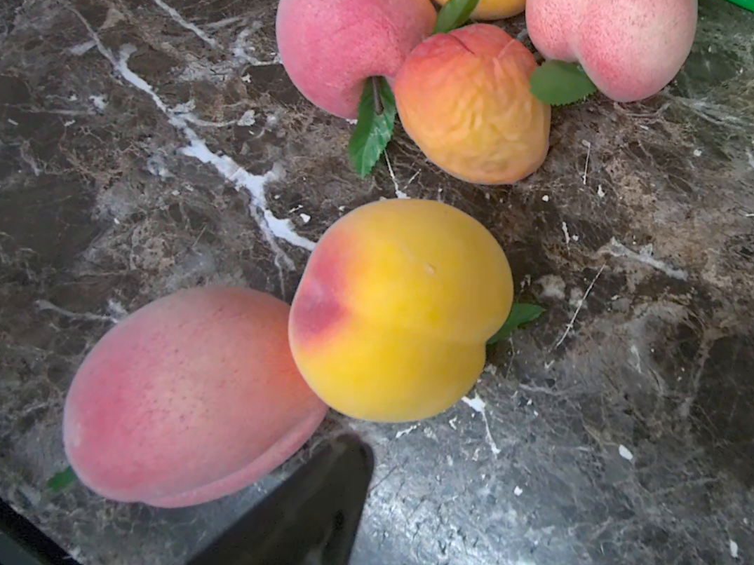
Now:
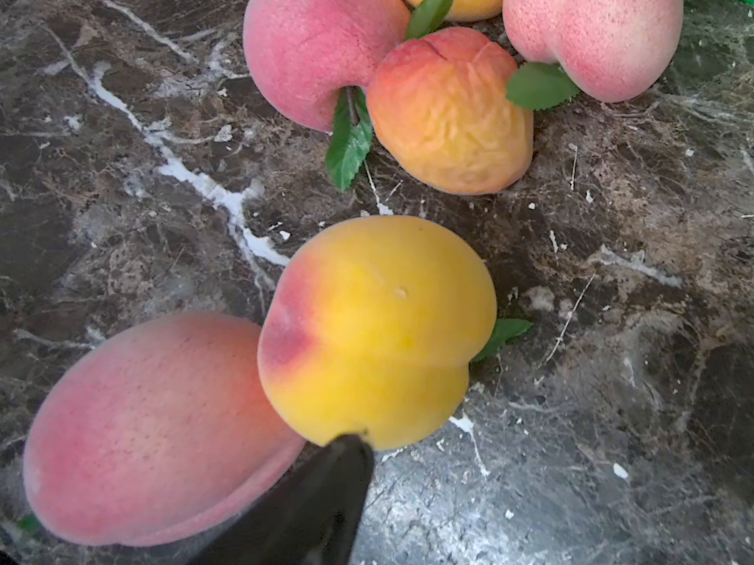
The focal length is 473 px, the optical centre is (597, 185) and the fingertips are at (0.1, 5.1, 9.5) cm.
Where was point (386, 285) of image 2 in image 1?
[416, 262]
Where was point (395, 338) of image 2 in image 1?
[422, 312]
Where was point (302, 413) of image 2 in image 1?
[332, 381]
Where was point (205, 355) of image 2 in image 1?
[237, 325]
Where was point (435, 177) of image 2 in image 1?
[457, 165]
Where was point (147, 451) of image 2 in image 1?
[183, 411]
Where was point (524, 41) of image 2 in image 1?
[547, 40]
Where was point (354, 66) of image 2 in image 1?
[383, 56]
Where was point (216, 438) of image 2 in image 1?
[246, 403]
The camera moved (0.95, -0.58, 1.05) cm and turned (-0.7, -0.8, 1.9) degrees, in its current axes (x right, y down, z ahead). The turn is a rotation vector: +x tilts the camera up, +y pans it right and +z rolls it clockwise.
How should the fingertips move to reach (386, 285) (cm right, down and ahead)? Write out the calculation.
Match in image 1: (416, 262)
Lens distortion: small
With the camera's turn undone = (416, 262) rotated by (0.7, 0.8, -1.9) degrees = (426, 261)
Parallax in x = 426 − 386 = 40 px
Pixels from centre = 426 − 597 = -171 px
Depth = (focal length × move right − pixels from centre × move ahead) ÷ parallax = (473 × 0.95 − (-171) × 1.05) ÷ 40 = (449.35 − (-179.55)) ÷ 40 = 628.9 ÷ 40 = 15.7 cm
Right of the camera ≈ -7.0 cm
Down from the camera ≈ 3.1 cm
From the fingertips = (right, down, depth) − fingertips = (-7.0, 3.1, 15.7) − (0.1, 5.1, 9.5) = (-7.1, -2.0, 6.2) cm
If I closed now, would that point be between the fingertips? no
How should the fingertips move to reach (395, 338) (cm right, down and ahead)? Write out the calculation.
Match in image 1: (422, 312)
Lens distortion: small
With the camera's turn undone = (422, 312) rotated by (0.7, 0.8, -1.9) degrees = (434, 311)
Parallax in x = 434 − 395 = 39 px
Pixels from centre = 434 − 597 = -163 px
Depth = (focal length × move right − pixels from centre × move ahead) ÷ parallax = (473 × 0.95 − (-163) × 1.05) ÷ 39 = (449.35 − (-171.15)) ÷ 39 = 620.5 ÷ 39 = 15.9 cm
Right of the camera ≈ -6.8 cm
Down from the camera ≈ 4.8 cm
From the fingertips = (right, down, depth) − fingertips = (-6.8, 4.8, 15.9) − (0.1, 5.1, 9.5) = (-6.9, -0.3, 6.4) cm
If I closed now, would that point be between the fingertips? no
